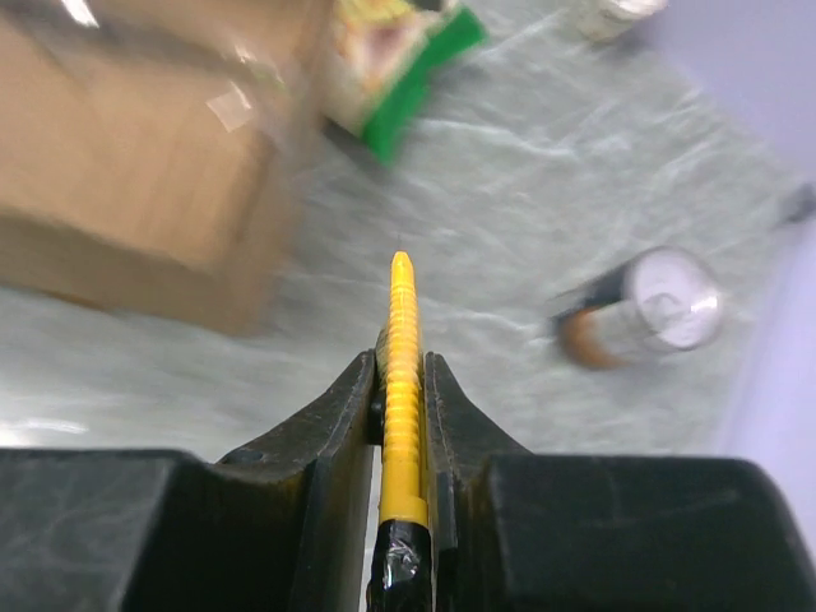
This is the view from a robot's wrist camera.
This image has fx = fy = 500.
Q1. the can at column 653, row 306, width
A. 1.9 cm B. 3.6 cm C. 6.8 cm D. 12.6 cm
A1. C

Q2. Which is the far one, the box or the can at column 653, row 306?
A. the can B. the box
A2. A

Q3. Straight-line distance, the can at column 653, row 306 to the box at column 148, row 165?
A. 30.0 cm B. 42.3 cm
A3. A

